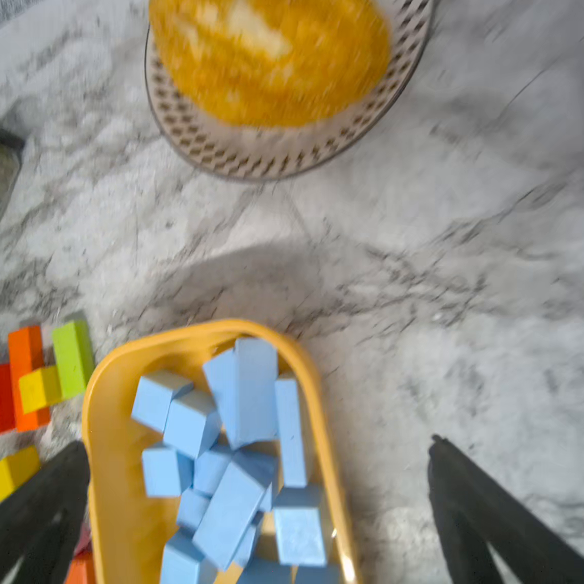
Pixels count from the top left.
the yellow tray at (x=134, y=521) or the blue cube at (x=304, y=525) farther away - the yellow tray
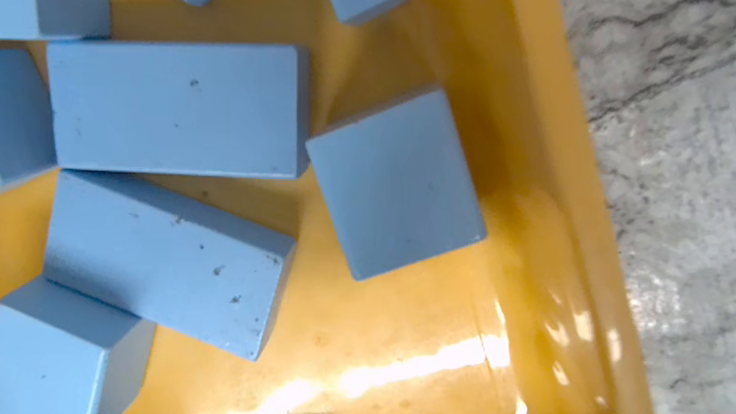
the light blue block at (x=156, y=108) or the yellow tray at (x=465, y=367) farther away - the yellow tray
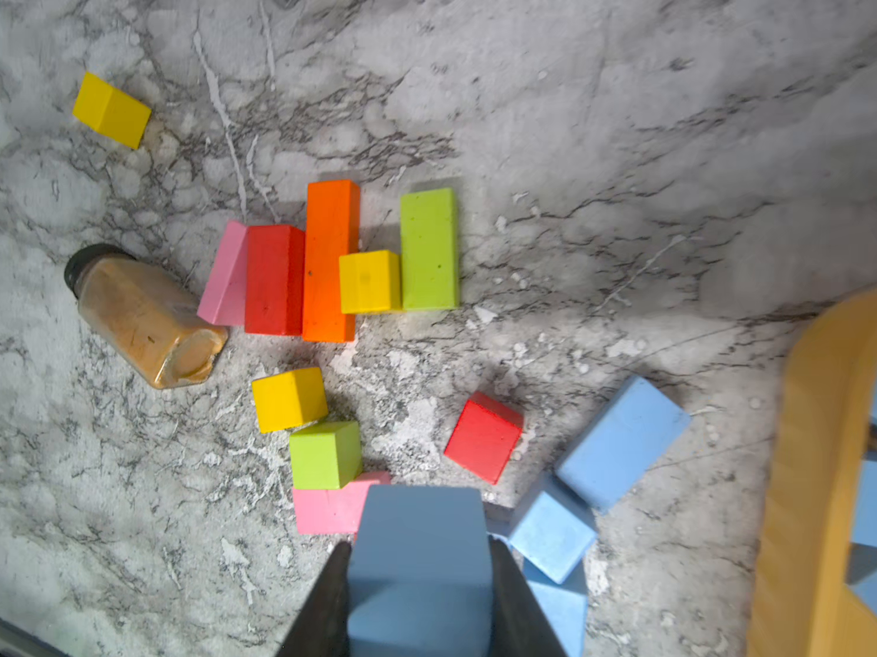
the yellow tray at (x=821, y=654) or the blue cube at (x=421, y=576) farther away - the yellow tray
